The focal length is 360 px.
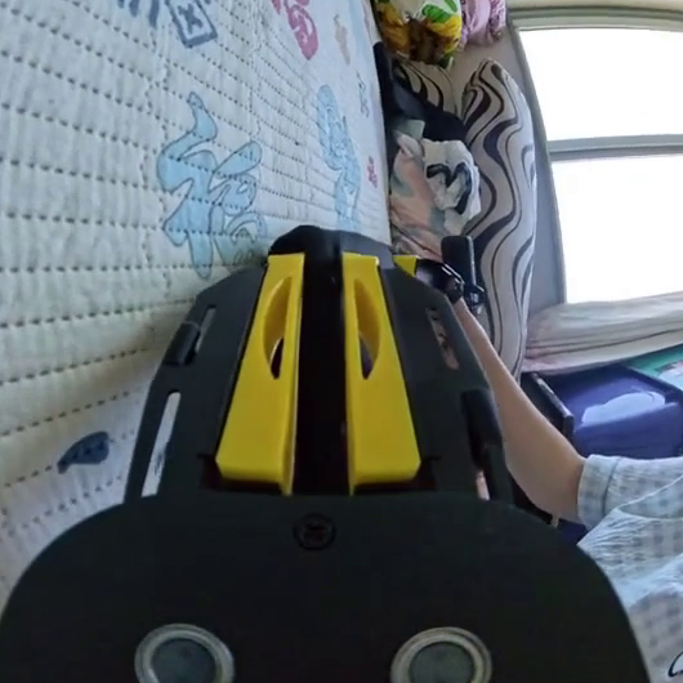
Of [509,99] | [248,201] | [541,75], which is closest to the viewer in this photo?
[248,201]

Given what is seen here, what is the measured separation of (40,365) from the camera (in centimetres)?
7.2

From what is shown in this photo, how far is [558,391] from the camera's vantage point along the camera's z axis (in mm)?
971

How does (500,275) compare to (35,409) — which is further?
(500,275)

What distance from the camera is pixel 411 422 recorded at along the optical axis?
0.249 ft

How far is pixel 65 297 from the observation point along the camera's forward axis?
77 millimetres

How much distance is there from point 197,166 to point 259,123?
6.4 centimetres

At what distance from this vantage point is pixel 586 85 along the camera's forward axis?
1.14m

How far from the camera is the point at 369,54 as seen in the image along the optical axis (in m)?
0.50

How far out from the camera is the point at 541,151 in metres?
1.12

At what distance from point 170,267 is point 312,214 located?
145 millimetres

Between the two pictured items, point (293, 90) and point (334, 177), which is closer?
point (293, 90)

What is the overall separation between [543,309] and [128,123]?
1347 millimetres

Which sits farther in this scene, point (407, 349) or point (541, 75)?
point (541, 75)

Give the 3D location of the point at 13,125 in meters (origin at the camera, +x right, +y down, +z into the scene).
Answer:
(-0.077, -0.044, 0.052)

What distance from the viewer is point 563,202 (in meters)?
1.28

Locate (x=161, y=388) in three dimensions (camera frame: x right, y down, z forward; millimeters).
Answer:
(-41, 13, 79)

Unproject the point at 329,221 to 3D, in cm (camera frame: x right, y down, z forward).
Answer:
(-0.9, -9.4, 27.5)

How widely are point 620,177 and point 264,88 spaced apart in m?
1.73

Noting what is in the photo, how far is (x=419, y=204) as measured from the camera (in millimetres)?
631

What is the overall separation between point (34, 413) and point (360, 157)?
15.88 inches

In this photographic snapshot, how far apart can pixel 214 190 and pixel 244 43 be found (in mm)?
88

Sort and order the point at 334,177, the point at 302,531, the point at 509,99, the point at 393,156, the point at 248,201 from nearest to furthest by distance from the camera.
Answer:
1. the point at 302,531
2. the point at 248,201
3. the point at 334,177
4. the point at 393,156
5. the point at 509,99
